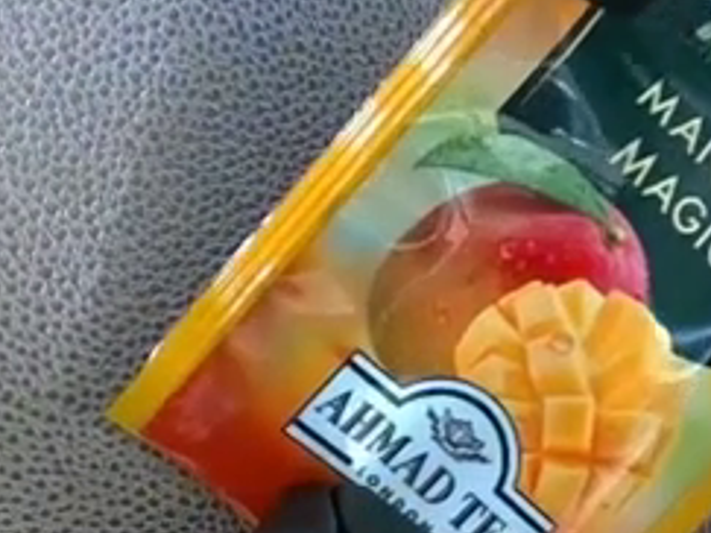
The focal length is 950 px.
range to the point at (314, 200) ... 0.095 meters
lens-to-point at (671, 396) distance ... 0.103 meters
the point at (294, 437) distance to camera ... 0.094 meters
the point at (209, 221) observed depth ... 0.096 meters
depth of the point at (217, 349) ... 0.093 meters
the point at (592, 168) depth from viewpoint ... 0.099 meters
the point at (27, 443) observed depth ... 0.084 meters
